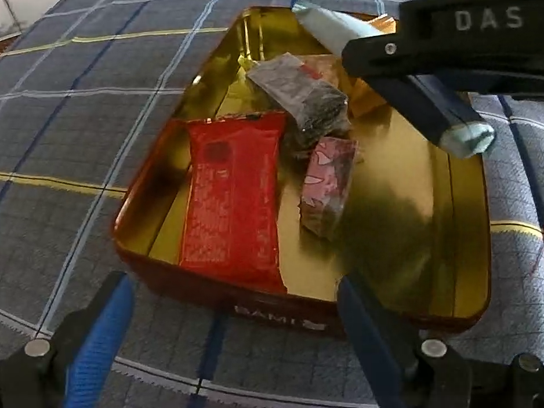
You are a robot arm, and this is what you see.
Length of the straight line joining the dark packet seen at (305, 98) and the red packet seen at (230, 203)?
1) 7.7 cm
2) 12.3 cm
1
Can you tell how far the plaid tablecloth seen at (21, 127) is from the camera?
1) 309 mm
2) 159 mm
1
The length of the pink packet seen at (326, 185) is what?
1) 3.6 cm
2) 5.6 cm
2
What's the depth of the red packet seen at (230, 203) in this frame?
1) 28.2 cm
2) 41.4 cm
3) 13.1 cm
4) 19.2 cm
4
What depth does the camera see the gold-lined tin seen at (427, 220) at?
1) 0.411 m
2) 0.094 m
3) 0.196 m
3
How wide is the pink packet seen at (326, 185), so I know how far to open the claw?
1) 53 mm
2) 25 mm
2
